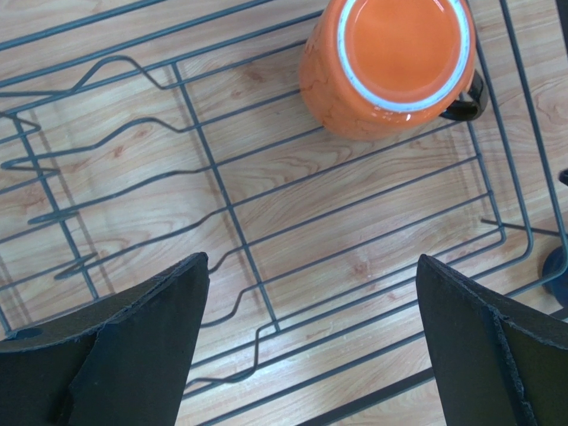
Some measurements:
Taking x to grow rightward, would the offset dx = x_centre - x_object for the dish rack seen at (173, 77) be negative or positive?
Positive.
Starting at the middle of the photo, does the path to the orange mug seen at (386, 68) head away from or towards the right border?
Towards.
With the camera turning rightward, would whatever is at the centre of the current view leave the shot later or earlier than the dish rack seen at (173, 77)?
Later.
